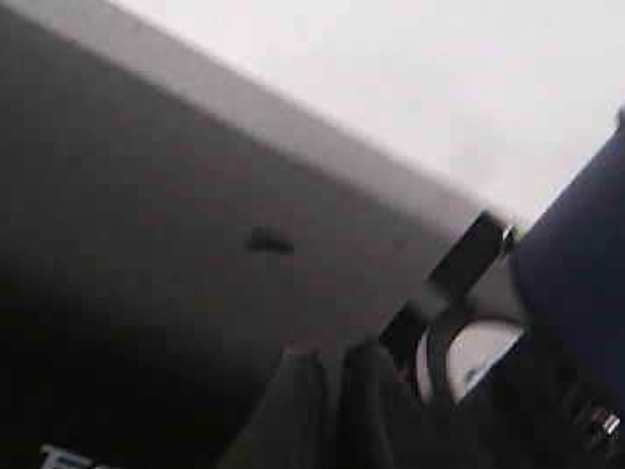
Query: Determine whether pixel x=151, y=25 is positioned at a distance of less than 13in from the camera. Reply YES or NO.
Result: NO
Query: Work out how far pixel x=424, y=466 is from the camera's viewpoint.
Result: Roughly 84mm from the viewpoint.
